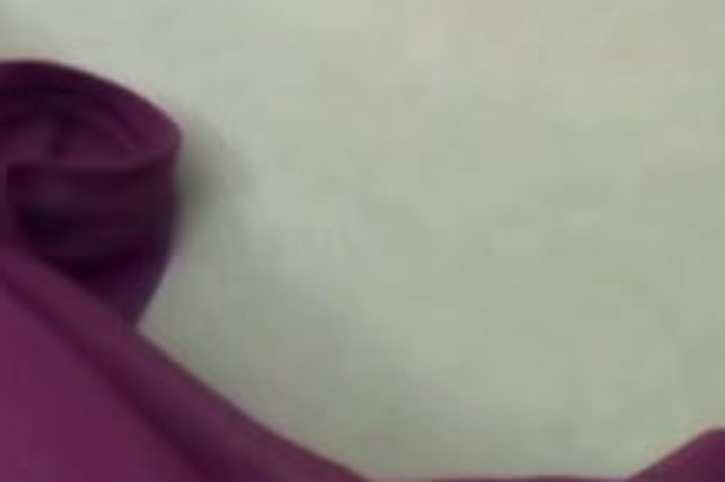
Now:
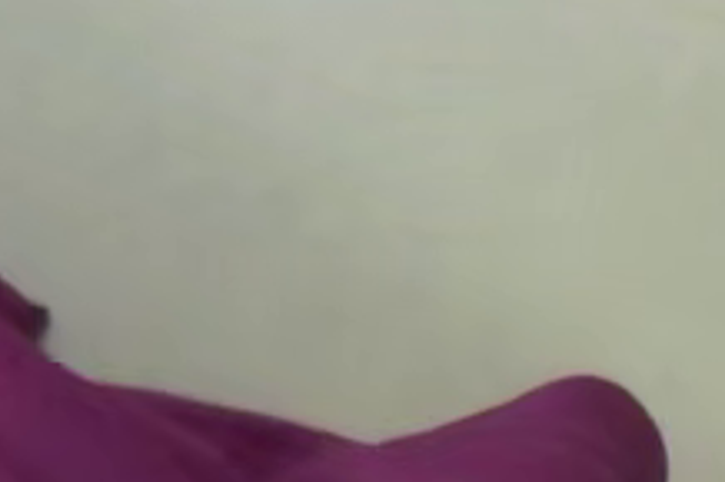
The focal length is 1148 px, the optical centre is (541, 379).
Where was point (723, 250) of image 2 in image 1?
out of view
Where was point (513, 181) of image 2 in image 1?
out of view
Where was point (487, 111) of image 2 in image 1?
out of view
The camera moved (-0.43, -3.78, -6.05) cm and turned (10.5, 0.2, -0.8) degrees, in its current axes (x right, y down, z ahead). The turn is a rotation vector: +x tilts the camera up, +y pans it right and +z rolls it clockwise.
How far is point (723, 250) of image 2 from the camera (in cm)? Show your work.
In image 1: out of view, so can't triangulate
Estimated depth ≈ 38.9 cm
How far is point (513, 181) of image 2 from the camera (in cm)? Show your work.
In image 1: out of view, so can't triangulate
Estimated depth ≈ 40.3 cm
